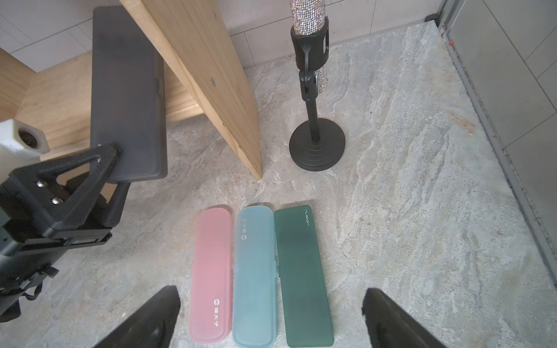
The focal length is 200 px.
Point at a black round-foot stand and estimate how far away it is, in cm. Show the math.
Position in the image: (316, 156)
Opposite edges: (289, 151), (345, 138)
Apparent size = √((345 − 289)² + (151 − 138)²) = 57 px
Real size ≈ 11.2 cm
Distance from the camera = focal length × real size ÷ apparent size = 200 × 11.2 ÷ 57 = 39.3 cm
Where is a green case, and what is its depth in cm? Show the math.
Position in the image: (308, 324)
Opposite edges: (280, 280), (323, 275)
Apparent size = √((323 − 280)² + (280 − 275)²) = 43 px
Real size ≈ 7.0 cm
Distance from the camera = focal length × real size ÷ apparent size = 200 × 7.0 ÷ 43 = 32.6 cm
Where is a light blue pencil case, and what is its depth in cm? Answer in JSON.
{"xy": [254, 300], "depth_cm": 33.2}
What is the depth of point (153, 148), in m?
0.210
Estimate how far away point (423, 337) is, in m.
0.064
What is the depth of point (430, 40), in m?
0.425
